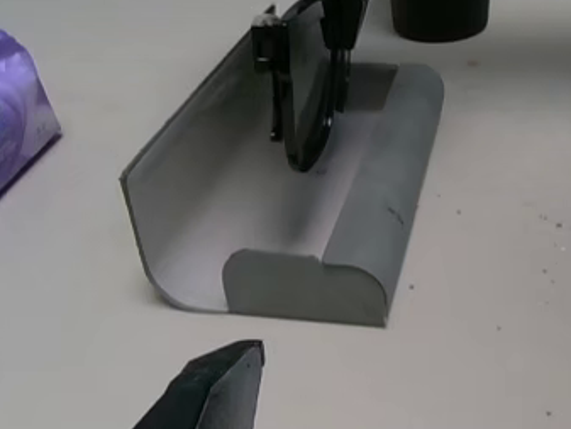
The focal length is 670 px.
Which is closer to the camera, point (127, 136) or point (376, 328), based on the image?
point (376, 328)

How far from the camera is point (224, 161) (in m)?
0.273

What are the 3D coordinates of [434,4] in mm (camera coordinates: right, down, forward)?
(86, -120, 383)

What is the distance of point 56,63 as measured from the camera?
45.1 cm

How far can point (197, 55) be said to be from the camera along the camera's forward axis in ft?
1.419

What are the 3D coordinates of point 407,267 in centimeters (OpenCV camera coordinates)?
(4.4, 1.8, 23.4)

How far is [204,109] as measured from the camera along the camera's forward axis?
0.838 ft

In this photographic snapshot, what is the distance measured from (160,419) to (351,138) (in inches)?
9.16

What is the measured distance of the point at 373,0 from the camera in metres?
0.469

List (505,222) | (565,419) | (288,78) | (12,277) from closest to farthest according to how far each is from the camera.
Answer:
(565,419), (288,78), (505,222), (12,277)

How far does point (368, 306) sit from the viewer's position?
8.23 inches

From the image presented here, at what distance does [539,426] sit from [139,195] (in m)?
0.140

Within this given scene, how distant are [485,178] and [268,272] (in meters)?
0.111

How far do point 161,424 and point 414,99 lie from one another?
21.7cm

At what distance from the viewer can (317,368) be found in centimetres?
20.2

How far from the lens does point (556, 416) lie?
0.559 feet

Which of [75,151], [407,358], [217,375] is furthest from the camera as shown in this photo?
[75,151]

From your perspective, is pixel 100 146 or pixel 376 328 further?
pixel 100 146

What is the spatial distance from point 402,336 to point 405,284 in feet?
0.086

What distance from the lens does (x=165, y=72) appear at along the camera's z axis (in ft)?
1.365

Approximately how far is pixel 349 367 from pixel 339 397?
0.040 feet

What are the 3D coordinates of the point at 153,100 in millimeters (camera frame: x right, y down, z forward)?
(-70, -61, 385)
